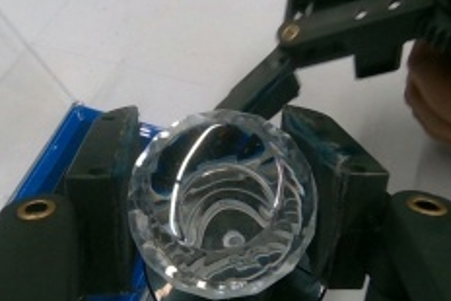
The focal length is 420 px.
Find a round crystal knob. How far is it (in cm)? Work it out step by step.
Position in the image: (220, 187)
Endpoints: (222, 111), (222, 298)
Apparent size = 298 − 111 = 187 px
True size ≈ 3.9 cm
Depth = focal length × true size / apparent size = 420 × 3.9 / 187 = 8.8 cm
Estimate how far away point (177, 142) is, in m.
0.091
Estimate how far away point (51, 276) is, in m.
0.061
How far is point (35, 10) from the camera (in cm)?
32.5
